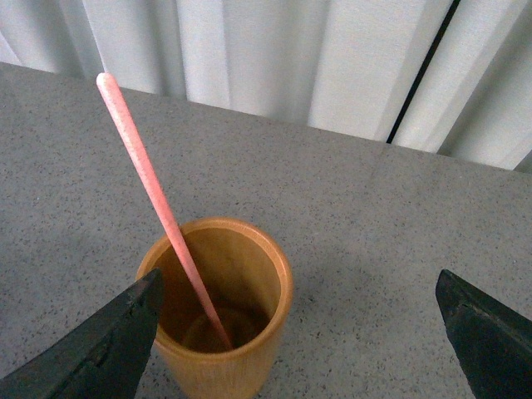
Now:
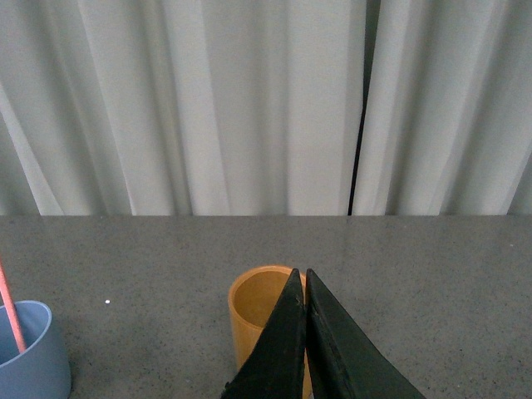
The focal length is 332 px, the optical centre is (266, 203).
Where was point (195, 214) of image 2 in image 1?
[187, 98]
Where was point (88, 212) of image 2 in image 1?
[52, 68]
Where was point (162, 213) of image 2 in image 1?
[144, 88]
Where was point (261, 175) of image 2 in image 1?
[281, 61]
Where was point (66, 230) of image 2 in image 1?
[18, 88]
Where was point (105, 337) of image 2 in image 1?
[16, 249]
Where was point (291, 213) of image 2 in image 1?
[311, 123]
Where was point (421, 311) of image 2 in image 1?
hidden
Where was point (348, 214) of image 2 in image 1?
[387, 142]
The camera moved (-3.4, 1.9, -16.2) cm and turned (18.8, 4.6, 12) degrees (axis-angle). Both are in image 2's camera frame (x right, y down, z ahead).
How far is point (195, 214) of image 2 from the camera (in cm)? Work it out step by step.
Match in image 1: (187, 98)
Lens distortion: small
With the camera's turn undone = (187, 98) rotated by (-18.8, -4.6, -12) degrees = (153, 229)
Parallax in x = 153 − 195 = -42 px
Pixels from centre = 153 − 266 = -113 px
Depth = (focal length × move right − pixels from centre × move ahead) ÷ parallax = (332 × (-3.4) − (-113) × (-16.2)) ÷ (-42) = (-1128.8 − 1830.6) ÷ (-42) = -2959.4 ÷ (-42) = 70.5 cm
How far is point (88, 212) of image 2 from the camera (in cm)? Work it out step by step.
Match in image 1: (52, 68)
Lens distortion: small
With the camera's turn undone = (52, 68) rotated by (-18.8, -4.6, -12) degrees = (13, 228)
Parallax in x = 13 − 88 = -75 px
Pixels from centre = 13 − 266 = -253 px
Depth = (focal length × move right − pixels from centre × move ahead) ÷ parallax = (332 × (-3.4) − (-253) × (-16.2)) ÷ (-75) = (-1128.8 − 4098.6) ÷ (-75) = -5227.4 ÷ (-75) = 69.7 cm
